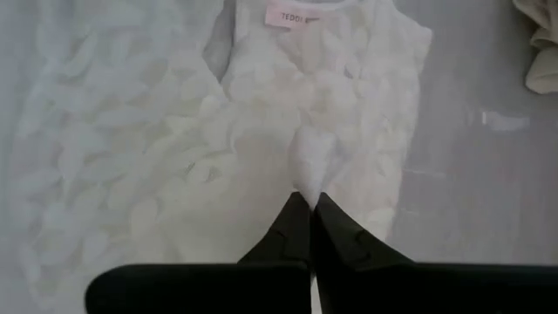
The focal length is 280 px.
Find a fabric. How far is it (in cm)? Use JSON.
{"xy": [152, 178], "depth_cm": 15.3}
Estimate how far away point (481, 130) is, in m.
0.242
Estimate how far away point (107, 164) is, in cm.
14.7
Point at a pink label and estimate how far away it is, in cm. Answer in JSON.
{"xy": [285, 14], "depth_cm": 17.7}
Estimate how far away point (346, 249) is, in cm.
6.4
